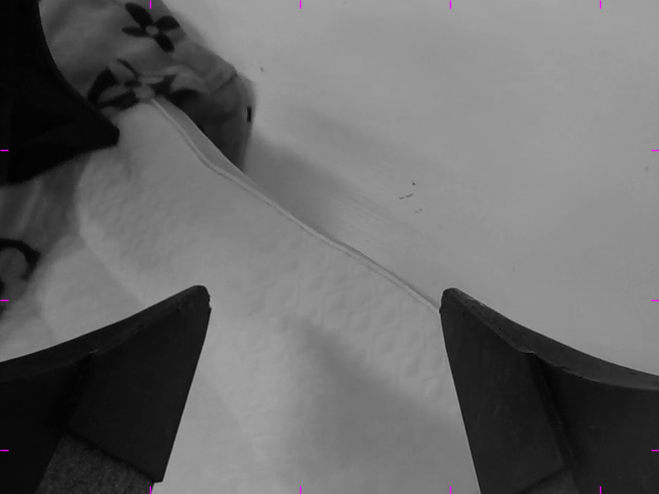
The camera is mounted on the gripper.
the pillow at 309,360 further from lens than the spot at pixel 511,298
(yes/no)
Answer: no
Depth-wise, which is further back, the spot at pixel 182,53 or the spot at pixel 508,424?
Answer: the spot at pixel 182,53
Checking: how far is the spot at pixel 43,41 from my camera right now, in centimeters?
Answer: approx. 17.3 centimetres
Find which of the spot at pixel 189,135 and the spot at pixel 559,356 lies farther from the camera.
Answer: the spot at pixel 189,135
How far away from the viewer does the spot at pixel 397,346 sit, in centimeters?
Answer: approx. 22.2 centimetres
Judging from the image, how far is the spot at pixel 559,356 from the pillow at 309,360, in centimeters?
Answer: approx. 15.9 centimetres
